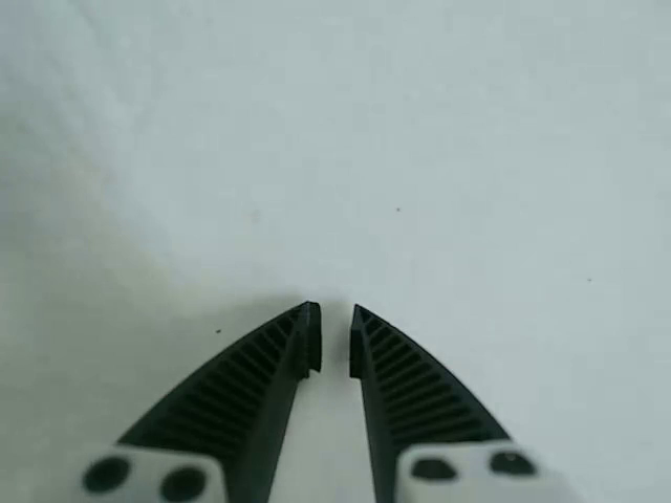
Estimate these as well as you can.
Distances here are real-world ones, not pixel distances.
The distance of the spot at <618, 52> from the spot at <310, 163> is about 9 cm.
The distance separating the spot at <250, 198> and the spot at <138, 269> is roughly 3 cm.
The image puts the spot at <483, 378> at a depth of 13 cm.
Seen from the camera, the spot at <250, 198> lies at a depth of 12 cm.
